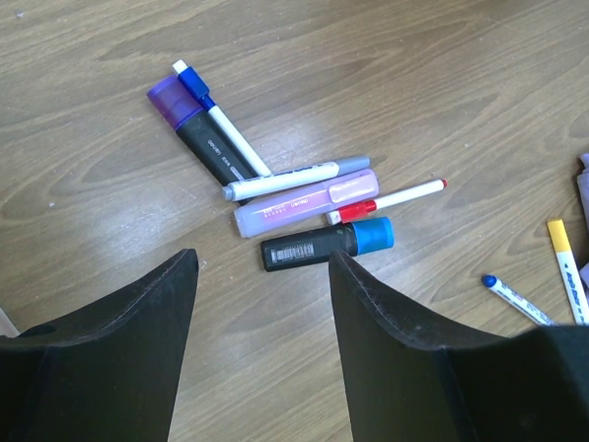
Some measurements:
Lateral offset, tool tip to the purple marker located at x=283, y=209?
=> Right 1.0 centimeters.
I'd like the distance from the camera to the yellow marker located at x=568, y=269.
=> 35.9 centimeters.
